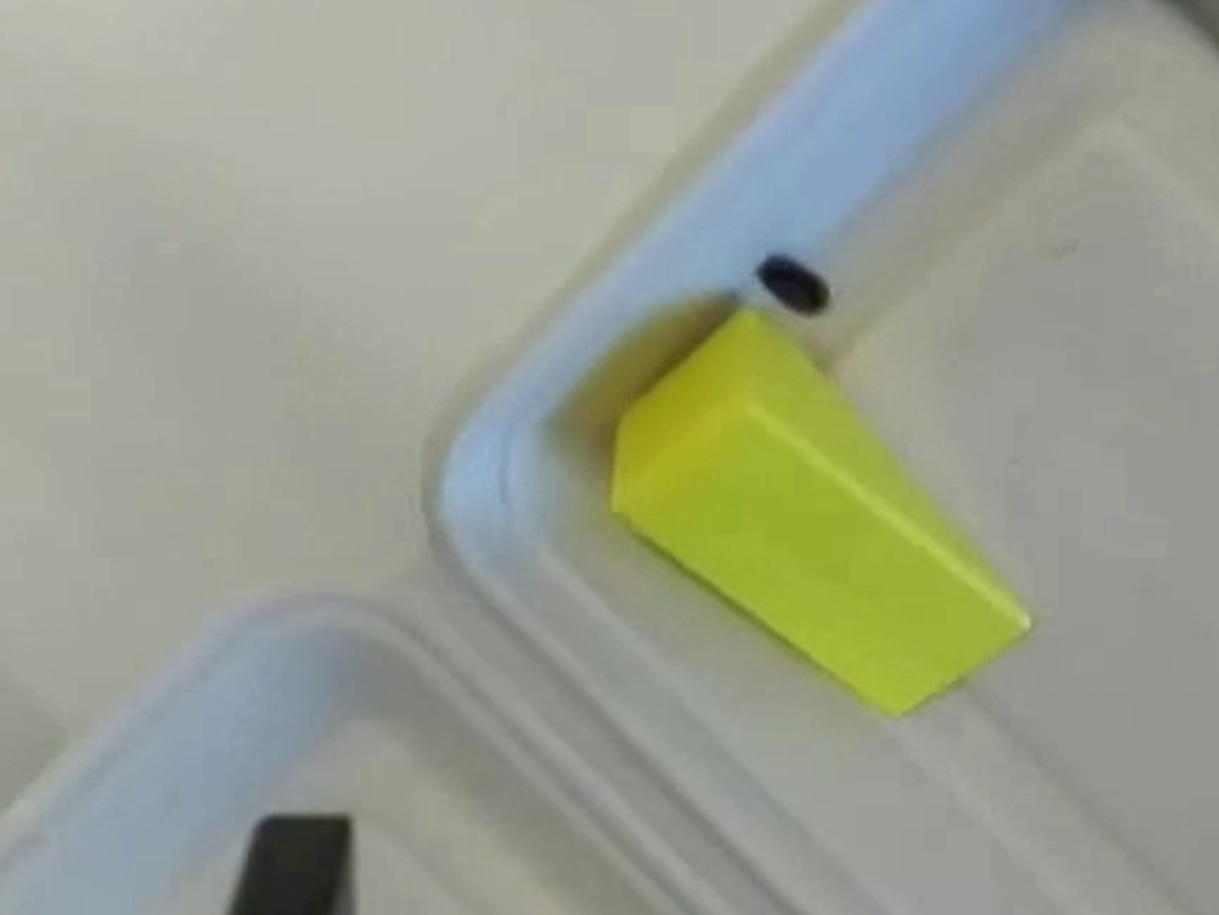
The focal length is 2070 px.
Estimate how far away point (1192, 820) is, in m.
0.314
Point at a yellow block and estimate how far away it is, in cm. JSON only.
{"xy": [764, 491], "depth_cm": 29.4}
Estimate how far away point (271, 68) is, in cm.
35.2
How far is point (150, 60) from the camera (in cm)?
36.1
